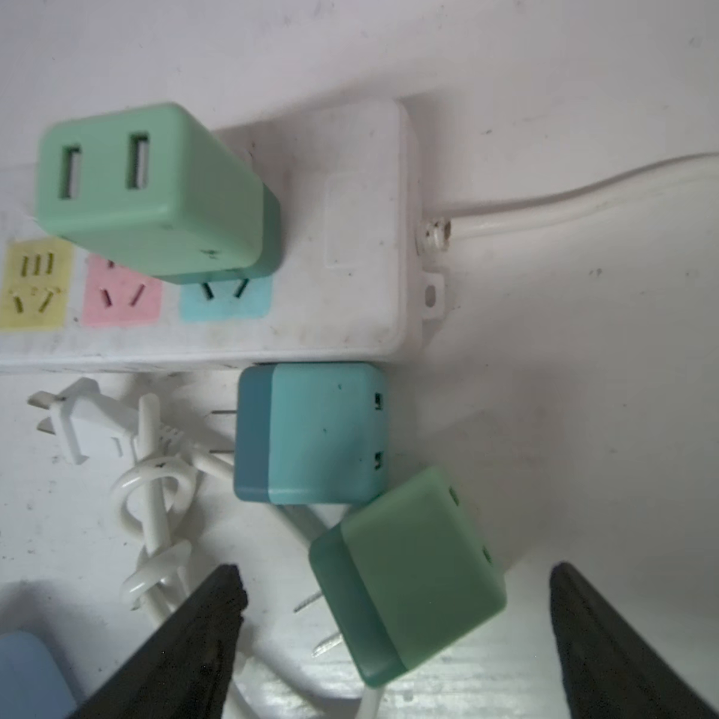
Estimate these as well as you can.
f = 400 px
How much reach is still needed along the approach axis to get level with the light green plug at (146, 187)?
Answer:
3.5 cm
How far away from the viewer does the white power strip at (364, 248) sit?
Answer:
12.3 cm
sideways move needed to align with the light green plug at (146, 187)?
Answer:
Left: 5.4 cm
If the gripper were to line up with the teal plug at (313, 432), would it shift left or right?
Answer:
Left
how far sideways is the white power strip at (364, 248) from the tool tip
Answer:
Left: 0.8 cm
For alignment with the teal plug at (313, 432), how much vertical motion in the tool frame does the gripper need?
Answer:
Up: 1.1 cm
